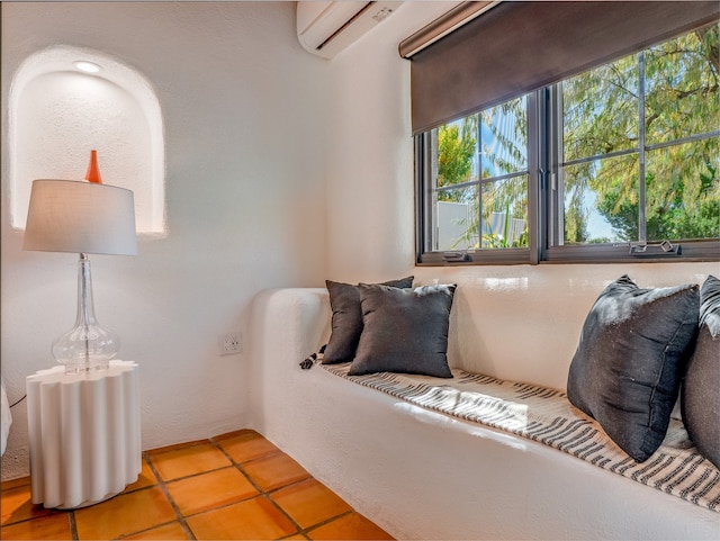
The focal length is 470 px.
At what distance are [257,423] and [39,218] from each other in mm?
1404

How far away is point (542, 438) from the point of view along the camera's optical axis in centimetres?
117

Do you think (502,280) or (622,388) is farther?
(502,280)

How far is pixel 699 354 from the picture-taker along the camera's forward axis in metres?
1.08

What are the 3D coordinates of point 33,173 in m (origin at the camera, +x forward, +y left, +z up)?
(2.12, 1.49, 0.44)

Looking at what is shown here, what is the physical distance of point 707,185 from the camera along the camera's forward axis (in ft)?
4.86

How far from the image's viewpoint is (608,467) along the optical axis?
103 cm

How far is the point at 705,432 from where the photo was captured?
3.32 ft

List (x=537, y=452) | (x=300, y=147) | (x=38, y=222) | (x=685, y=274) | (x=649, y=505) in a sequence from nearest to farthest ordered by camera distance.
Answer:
(x=649, y=505) → (x=537, y=452) → (x=685, y=274) → (x=38, y=222) → (x=300, y=147)

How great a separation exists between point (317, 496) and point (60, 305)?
1379mm

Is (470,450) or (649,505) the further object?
(470,450)

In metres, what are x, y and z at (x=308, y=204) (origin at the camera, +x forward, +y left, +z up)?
(2.79, 0.31, 0.40)

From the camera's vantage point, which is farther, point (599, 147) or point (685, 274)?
point (599, 147)

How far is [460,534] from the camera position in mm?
1286

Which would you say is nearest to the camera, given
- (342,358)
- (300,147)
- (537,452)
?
(537,452)

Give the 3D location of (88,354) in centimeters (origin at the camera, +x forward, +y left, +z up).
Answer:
(184, 107, -33)

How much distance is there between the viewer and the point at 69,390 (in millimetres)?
1651

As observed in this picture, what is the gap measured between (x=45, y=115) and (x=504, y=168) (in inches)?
83.3

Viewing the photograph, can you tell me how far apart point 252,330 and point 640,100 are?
202 cm

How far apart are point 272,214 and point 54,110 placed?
44.4 inches

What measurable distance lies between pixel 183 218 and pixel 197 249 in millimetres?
165

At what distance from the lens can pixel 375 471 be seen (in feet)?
5.16

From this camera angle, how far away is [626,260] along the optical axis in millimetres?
1557
